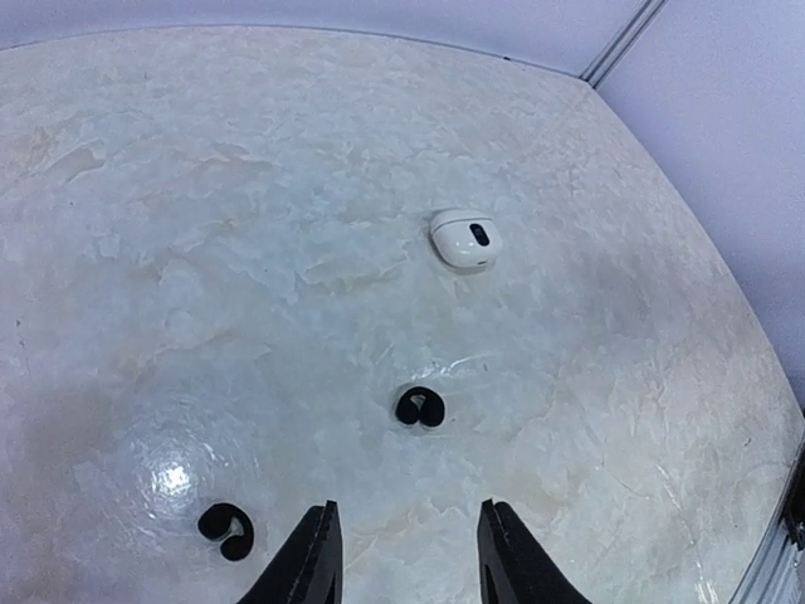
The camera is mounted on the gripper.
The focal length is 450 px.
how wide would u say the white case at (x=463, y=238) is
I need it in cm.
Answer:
5.3 cm
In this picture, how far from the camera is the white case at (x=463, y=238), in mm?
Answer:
302 mm
